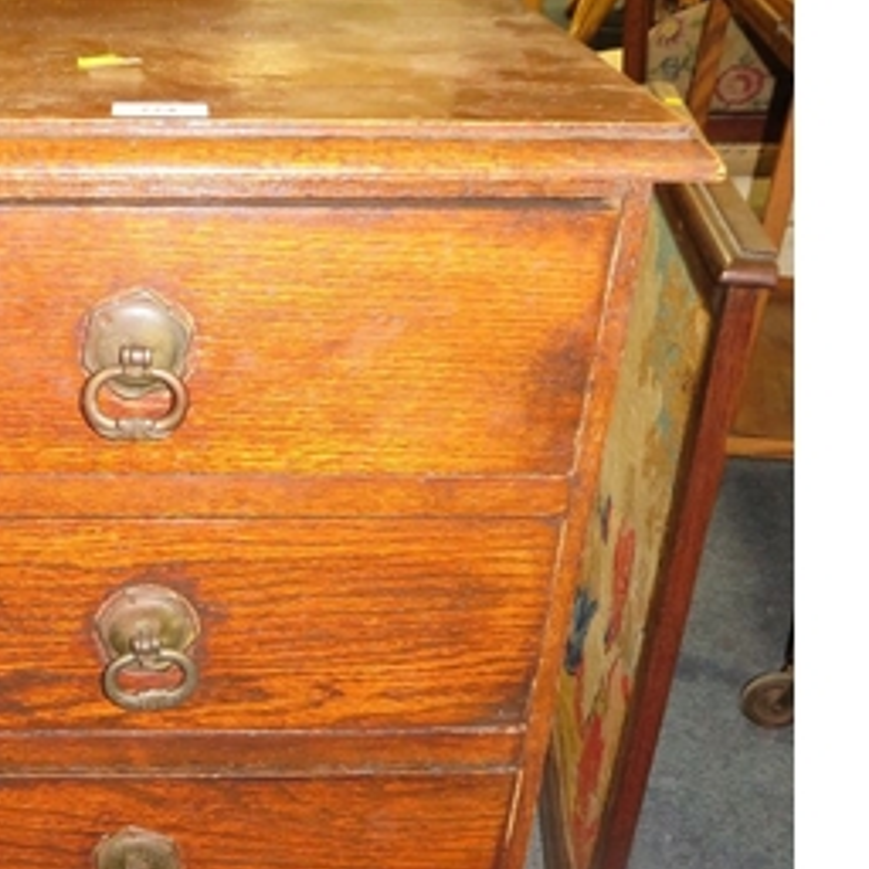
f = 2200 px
I'd like to know the width of the brass drop handle at (137, 368). Answer: 52 mm
What's the physical length of the brass drop handle at (137, 368)? Answer: 74 mm
Distance, the top drawer at (242, 297) to the brass drop handle at (137, 368)? Answer: 62 mm
